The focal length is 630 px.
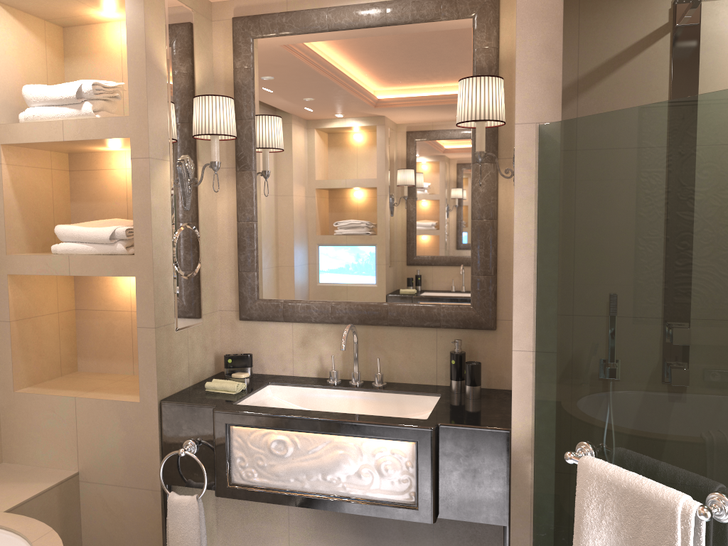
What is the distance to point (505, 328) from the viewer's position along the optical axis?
2.52 metres

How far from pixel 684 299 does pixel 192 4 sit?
124 inches

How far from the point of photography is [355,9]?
255 centimetres

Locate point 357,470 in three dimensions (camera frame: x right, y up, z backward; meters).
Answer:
(-0.02, -0.69, -2.19)

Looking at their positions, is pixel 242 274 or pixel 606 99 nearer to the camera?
pixel 606 99

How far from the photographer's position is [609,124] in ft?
13.4

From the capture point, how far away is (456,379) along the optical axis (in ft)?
8.15

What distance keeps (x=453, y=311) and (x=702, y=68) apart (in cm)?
126

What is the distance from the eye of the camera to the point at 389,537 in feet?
8.68

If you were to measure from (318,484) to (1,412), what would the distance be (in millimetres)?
1417

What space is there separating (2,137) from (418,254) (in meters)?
1.73

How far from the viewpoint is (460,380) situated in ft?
8.16

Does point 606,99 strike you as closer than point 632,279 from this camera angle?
Yes

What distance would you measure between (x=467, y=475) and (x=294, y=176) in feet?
4.59

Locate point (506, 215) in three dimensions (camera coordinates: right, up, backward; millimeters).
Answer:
(563, 229, -2488)

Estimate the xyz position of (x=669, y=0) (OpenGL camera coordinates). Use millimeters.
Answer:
(1100, 983, -2272)

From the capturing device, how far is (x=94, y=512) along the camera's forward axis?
2.54 metres

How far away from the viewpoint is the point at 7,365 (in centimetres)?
260

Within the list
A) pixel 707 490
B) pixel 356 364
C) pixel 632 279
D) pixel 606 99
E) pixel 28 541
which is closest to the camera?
pixel 28 541

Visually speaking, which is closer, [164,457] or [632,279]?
[164,457]

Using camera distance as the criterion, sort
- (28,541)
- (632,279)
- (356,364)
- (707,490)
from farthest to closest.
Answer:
(632,279), (707,490), (356,364), (28,541)

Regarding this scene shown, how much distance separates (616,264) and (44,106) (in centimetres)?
320

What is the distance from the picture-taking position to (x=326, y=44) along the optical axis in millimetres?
2614
